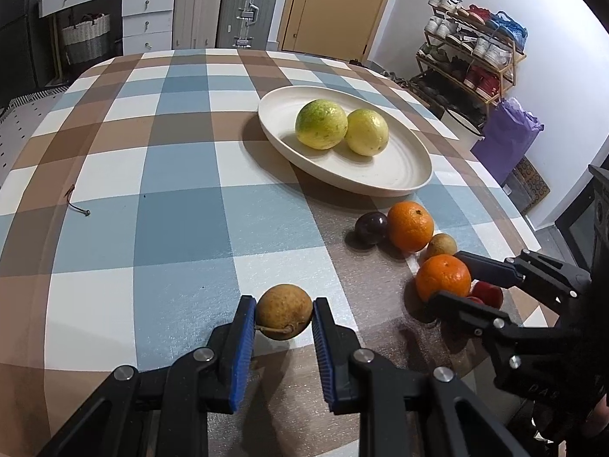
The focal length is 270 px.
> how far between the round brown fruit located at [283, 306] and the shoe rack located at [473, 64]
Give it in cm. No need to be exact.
174
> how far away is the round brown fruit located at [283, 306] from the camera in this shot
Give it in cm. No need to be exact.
11
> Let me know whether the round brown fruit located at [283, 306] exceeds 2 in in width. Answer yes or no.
No
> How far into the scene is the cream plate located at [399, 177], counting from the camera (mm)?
258
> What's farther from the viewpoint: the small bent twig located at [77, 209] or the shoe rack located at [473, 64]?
shoe rack
